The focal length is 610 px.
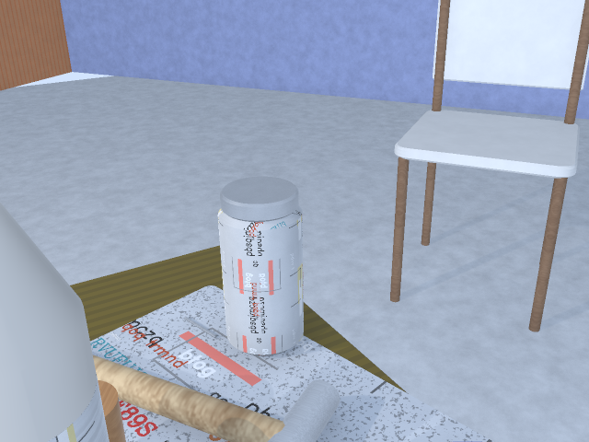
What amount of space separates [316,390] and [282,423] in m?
0.039

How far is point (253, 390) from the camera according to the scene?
0.487m

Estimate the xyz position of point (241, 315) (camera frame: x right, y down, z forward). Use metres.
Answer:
(-0.044, 0.078, 0.507)

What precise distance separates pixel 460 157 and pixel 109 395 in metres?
1.263

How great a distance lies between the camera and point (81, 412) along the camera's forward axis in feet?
0.831

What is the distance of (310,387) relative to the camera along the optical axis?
45.2cm

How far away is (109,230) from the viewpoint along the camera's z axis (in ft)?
7.229

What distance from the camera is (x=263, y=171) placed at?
273.1 cm

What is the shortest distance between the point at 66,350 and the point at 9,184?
2650 millimetres

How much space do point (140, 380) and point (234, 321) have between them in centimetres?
9.2

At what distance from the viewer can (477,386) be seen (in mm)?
1413

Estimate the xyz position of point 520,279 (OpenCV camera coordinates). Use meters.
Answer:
(0.685, 0.177, 1.846)

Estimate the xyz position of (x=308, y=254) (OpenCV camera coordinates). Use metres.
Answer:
(0.047, 0.110, 2.014)

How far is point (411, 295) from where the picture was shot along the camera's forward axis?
1777 millimetres

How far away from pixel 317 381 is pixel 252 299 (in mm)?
85

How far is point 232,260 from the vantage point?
489 millimetres

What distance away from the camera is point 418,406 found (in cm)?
46.7

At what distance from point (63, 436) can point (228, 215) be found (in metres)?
0.254
